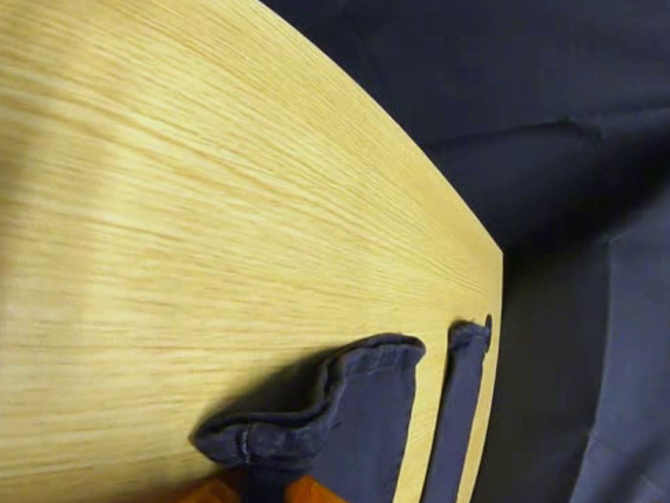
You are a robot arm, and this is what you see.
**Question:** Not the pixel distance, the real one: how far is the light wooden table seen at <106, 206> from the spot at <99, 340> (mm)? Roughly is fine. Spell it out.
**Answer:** Thirty-seven millimetres.

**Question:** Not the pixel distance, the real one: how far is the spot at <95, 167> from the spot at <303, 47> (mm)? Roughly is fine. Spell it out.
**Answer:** One hundred twenty-seven millimetres.

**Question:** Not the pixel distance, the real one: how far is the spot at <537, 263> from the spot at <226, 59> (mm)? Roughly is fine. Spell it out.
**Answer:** Six hundred forty-one millimetres.

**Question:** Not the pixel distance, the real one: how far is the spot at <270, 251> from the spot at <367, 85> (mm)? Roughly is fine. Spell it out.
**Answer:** Six hundred seven millimetres.

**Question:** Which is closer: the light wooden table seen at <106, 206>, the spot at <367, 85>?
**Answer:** The light wooden table seen at <106, 206>.

